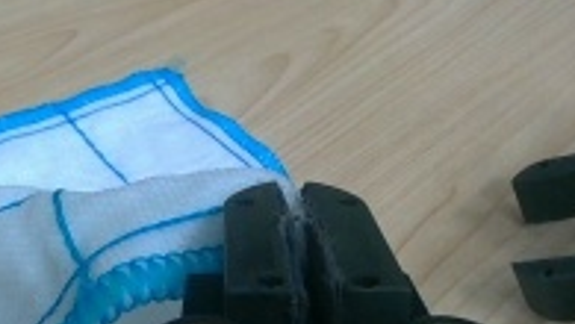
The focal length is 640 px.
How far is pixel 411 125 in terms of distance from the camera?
0.28m

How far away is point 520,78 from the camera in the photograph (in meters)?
0.32

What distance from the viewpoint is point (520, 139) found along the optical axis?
0.29 metres

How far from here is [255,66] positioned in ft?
0.93

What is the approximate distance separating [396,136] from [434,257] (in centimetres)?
6.0

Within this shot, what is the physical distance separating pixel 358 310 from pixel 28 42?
227 mm

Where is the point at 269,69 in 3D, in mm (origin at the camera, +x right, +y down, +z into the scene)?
(-8, -40, 284)

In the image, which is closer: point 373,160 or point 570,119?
point 373,160

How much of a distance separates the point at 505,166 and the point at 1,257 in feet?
0.69

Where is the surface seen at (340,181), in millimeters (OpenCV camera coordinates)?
(20, 8, 248)

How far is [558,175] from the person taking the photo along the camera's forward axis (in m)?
0.24

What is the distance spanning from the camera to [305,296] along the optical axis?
0.295 ft

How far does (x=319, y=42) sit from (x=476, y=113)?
77 mm

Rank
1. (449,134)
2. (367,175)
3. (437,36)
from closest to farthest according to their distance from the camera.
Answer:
(367,175) → (449,134) → (437,36)

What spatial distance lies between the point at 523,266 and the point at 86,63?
0.18m

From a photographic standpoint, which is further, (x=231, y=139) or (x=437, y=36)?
(x=437, y=36)

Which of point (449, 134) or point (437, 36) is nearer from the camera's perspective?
point (449, 134)

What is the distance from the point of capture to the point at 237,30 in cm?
29.7

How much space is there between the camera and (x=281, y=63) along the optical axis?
0.29m

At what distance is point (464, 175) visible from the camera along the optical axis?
266 mm

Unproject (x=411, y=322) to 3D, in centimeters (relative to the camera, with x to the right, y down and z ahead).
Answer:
(1.5, 1.9, 7.7)

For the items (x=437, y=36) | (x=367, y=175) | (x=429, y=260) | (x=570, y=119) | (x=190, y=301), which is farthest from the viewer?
(x=437, y=36)

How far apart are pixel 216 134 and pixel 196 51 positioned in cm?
5.7
